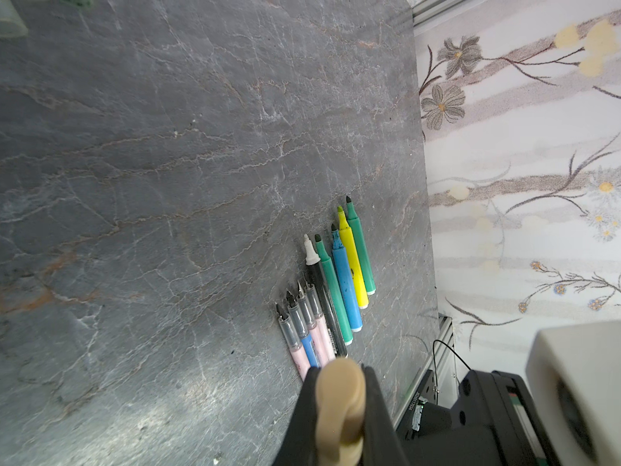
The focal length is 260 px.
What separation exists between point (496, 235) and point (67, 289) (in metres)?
0.709

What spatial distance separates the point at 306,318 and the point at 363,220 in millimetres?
157

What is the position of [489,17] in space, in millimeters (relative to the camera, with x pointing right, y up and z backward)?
(395, 445, -523)

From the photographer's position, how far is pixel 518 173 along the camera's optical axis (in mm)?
528

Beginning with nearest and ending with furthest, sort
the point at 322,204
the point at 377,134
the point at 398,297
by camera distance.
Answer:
the point at 322,204 → the point at 377,134 → the point at 398,297

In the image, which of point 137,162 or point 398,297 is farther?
point 398,297

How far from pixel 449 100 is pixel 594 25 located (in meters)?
0.267

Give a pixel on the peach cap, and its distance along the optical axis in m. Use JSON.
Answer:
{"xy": [340, 407], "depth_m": 0.071}

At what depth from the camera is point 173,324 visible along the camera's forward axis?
17.0cm

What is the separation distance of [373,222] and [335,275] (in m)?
0.116

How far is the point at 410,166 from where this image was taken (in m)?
0.492

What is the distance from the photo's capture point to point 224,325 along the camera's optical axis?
194 millimetres

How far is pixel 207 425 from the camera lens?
182mm

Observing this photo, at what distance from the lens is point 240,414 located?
0.200 meters

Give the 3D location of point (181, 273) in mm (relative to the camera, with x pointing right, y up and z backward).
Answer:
(-79, -24, -174)

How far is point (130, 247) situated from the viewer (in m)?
0.156

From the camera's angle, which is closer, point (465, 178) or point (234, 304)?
point (234, 304)

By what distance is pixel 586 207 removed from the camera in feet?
1.512
